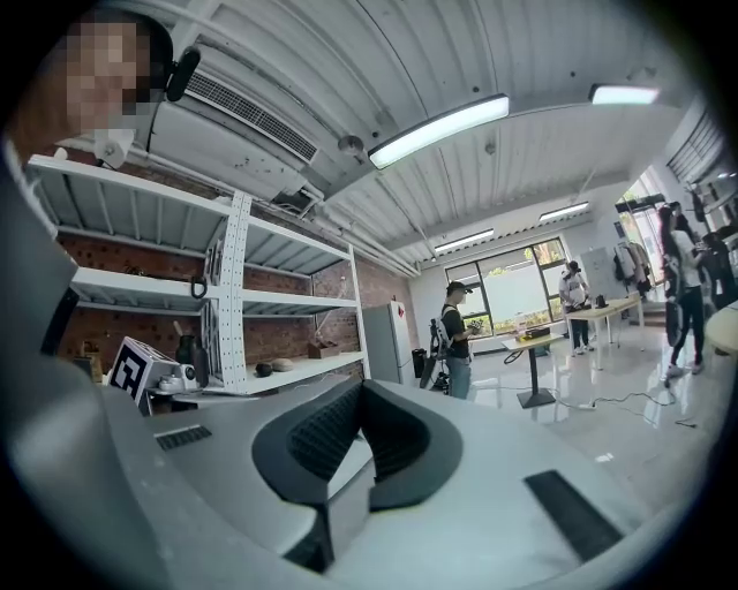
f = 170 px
The photo places pixel (x=235, y=377) at a depth of 0.6 meters.
The estimated depth of pixel (x=358, y=197) from the camera is 2.2 meters.
A string stretched from pixel (x=381, y=247) to pixel (x=495, y=254) would measure 3.5 meters.
The nearer to the camera, of pixel (x=358, y=303) and pixel (x=495, y=254), is pixel (x=358, y=303).
